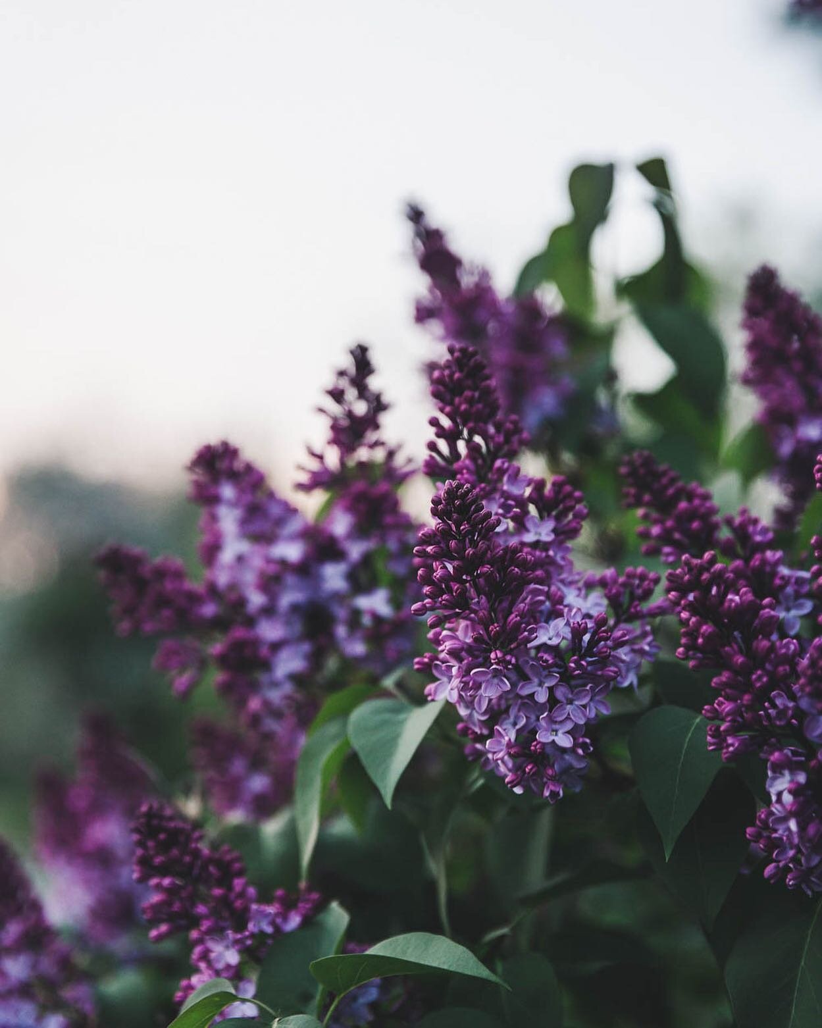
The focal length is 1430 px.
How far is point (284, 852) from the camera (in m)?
0.591
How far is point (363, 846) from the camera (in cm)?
56.5
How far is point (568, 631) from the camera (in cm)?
43.4
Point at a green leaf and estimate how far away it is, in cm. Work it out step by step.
Pixel: (400, 962)
Edges: (311, 969), (474, 956)
Span in the image = √((474 - 311)² + (969 - 956)²) = 164 px
Physical span ≈ 4.8 cm
Depth = focal length · physical span / span in the image = 1430 · 4.8 / 164 = 41.9 cm
